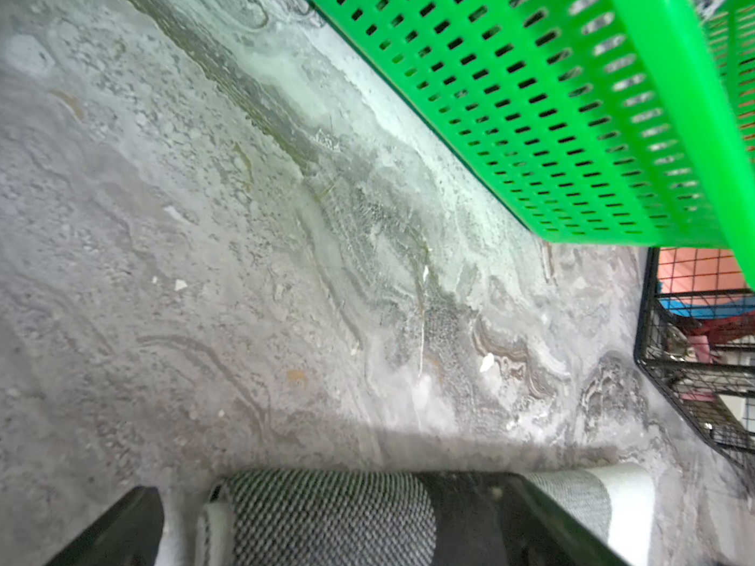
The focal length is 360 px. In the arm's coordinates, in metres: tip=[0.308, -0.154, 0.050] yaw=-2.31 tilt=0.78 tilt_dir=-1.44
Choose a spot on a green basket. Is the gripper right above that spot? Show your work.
Green basket: at (550, 99)
Where the gripper would land: (273, 452)
Error right in the picture ≈ 0.075 m
Error up in the picture ≈ 0.115 m
Picture right, in the arm's axes = (cos(yaw), sin(yaw)) = (cos(-2.31), sin(-2.31)) = (-0.674, -0.739)
Picture up, in the arm's axes = (-sin(yaw), cos(yaw)) = (0.739, -0.674)
Move = error right * picture right + error up * picture up = 0.075 * (-0.674, -0.739) + 0.115 * (0.739, -0.674) = (0.034, -0.133) m
Target = tip + move = (0.308, -0.154) + (0.034, -0.133) = (0.342, -0.287) m
Length of the move = sqrt(0.034^2 + (-0.133)^2) = 0.137 m
Lined up (within 0.02 m)? 0.137 >= 0.02, so no
